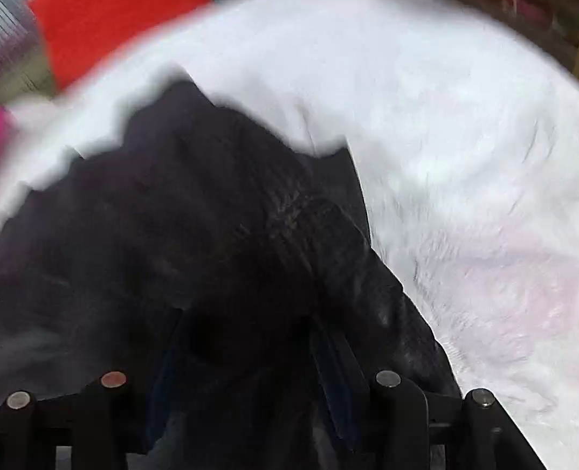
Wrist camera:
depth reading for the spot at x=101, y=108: 37.0 centimetres
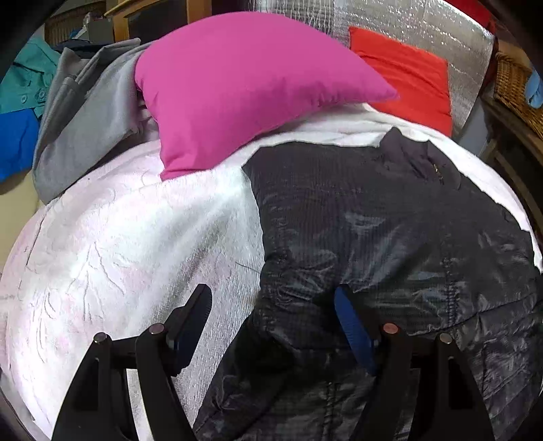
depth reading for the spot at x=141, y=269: 15.6 centimetres
